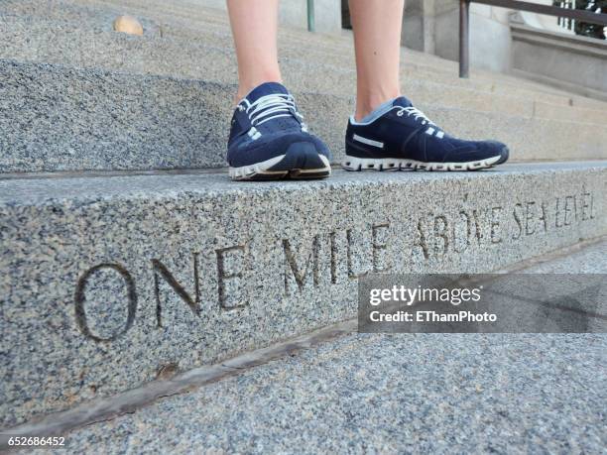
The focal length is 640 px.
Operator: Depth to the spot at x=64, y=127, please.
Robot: 828 millimetres
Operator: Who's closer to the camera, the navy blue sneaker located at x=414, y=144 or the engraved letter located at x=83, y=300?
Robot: the engraved letter
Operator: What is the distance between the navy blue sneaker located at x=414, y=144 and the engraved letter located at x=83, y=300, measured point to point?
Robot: 580 millimetres
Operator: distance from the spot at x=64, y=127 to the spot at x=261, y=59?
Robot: 271 millimetres
